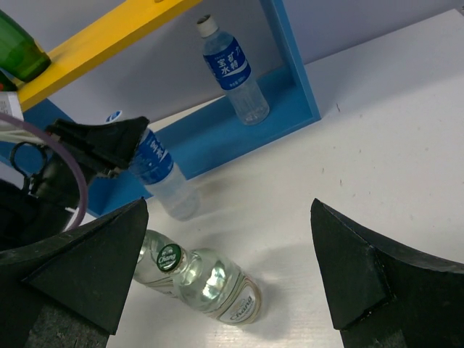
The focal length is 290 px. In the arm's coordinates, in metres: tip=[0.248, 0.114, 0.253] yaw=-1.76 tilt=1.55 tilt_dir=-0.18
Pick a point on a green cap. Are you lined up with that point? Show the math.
Green cap: pixel (170, 255)
Spot straight below the gripper: (334, 313)
Gap right in the image ≈ -0.106 m
Gap up in the image ≈ 0.024 m
Image right, in the arm's axes = (cos(yaw), sin(yaw)) = (cos(-1.76), sin(-1.76)) = (-0.188, -0.982)
Image up, in the arm's axes = (-sin(yaw), cos(yaw)) = (0.982, -0.188)
Move = gap right * image right + gap up * image up = -0.106 * (-0.188, -0.982) + 0.024 * (0.982, -0.188) = (0.043, 0.100) m
Goal = tip + move = (0.248, 0.114) + (0.043, 0.100) = (0.291, 0.214) m
Distance to move = sqrt(0.043^2 + 0.100^2) = 0.109 m
Lined up (within 0.02 m)? 0.109 >= 0.02, so no
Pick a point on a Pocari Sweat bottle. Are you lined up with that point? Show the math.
Pocari Sweat bottle: pixel (222, 54)
Spot straight below the gripper: (334, 313)
Gap right in the image ≈ -0.068 m
Gap up in the image ≈ 0.350 m
Image right, in the arm's axes = (cos(yaw), sin(yaw)) = (cos(-1.76), sin(-1.76)) = (-0.188, -0.982)
Image up, in the arm's axes = (-sin(yaw), cos(yaw)) = (0.982, -0.188)
Move = gap right * image right + gap up * image up = -0.068 * (-0.188, -0.982) + 0.350 * (0.982, -0.188) = (0.356, 0.001) m
Goal = tip + move = (0.248, 0.114) + (0.356, 0.001) = (0.604, 0.115) m
Distance to move = sqrt(0.356^2 + 0.001^2) = 0.356 m
Lined up (within 0.02 m)? 0.356 >= 0.02, so no
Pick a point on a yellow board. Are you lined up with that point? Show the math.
Yellow board: pixel (134, 18)
Spot straight below the gripper: (334, 313)
Gap right in the image ≈ -0.151 m
Gap up in the image ≈ 0.342 m
Image right, in the arm's axes = (cos(yaw), sin(yaw)) = (cos(-1.76), sin(-1.76)) = (-0.188, -0.982)
Image up, in the arm's axes = (-sin(yaw), cos(yaw)) = (0.982, -0.188)
Move = gap right * image right + gap up * image up = -0.151 * (-0.188, -0.982) + 0.342 * (0.982, -0.188) = (0.364, 0.084) m
Goal = tip + move = (0.248, 0.114) + (0.364, 0.084) = (0.612, 0.198) m
Distance to move = sqrt(0.364^2 + 0.084^2) = 0.374 m
Lined up (within 0.02 m)? 0.374 >= 0.02, so no
